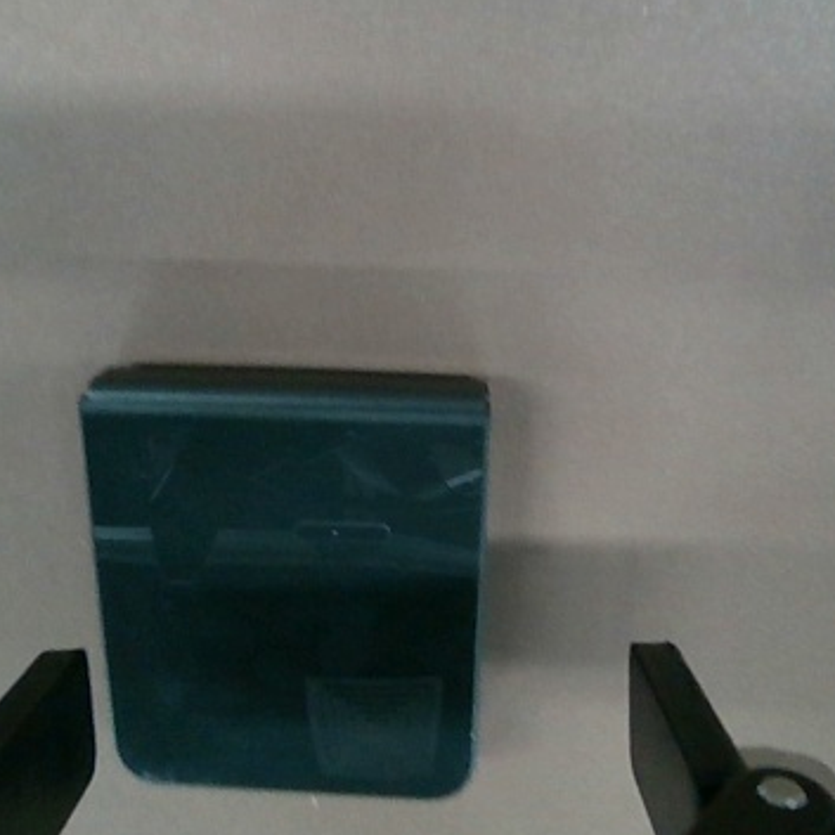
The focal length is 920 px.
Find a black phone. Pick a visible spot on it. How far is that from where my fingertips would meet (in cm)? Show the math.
Where the fingertips would meet: pixel (361, 663), depth ≈ 16.4 cm
Black phone: pixel (287, 561), depth ≈ 16.1 cm
Forward = object depth - fingertip depth = 16.1 - 16.4 = -0.3 cm
Right of the fingertips ≈ -1.3 cm
Down from the fingertips ≈ -1.9 cm
Distance = √(forward² + right² + down²) = √((-0.3)² + (-1.3)² + (-1.9)²) = 2.3 cm
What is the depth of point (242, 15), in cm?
15.2
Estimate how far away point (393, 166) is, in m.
0.158
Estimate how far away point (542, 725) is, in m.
0.188
